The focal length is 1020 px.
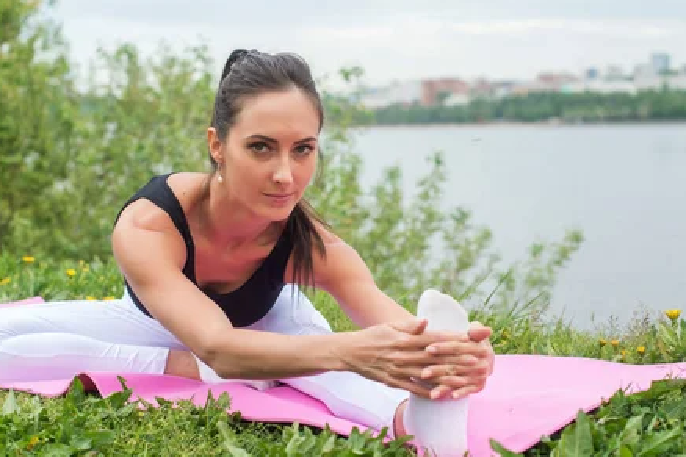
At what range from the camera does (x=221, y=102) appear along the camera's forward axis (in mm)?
3298

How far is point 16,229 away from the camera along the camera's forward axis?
759cm

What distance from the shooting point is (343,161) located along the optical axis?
779cm

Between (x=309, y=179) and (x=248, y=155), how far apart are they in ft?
0.70

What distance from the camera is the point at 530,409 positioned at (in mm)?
3290

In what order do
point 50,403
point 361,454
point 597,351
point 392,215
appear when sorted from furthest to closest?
point 392,215, point 597,351, point 50,403, point 361,454

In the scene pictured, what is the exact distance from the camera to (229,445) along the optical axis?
2.84m

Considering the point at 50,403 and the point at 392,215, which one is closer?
the point at 50,403

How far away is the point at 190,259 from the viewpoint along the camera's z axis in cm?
348

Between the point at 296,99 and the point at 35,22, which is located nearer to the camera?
the point at 296,99

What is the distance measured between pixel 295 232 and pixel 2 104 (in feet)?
16.2

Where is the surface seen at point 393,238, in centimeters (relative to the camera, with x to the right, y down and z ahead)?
(39, 8, 795)

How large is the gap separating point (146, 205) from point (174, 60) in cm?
514

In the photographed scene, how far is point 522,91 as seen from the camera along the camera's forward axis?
33.9 ft

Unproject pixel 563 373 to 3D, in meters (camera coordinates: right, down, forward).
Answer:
(0.81, 0.53, 3.80)

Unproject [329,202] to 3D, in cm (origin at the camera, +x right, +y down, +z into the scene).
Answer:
(-10, -19, 756)

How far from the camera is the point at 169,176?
3609 millimetres

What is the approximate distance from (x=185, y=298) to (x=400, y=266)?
16.1 feet

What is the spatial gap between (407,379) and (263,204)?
0.74m

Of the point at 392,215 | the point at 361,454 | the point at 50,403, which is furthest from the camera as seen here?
the point at 392,215

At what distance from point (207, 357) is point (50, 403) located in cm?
71

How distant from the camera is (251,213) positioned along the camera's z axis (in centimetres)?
339

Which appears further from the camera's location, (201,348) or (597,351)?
(597,351)
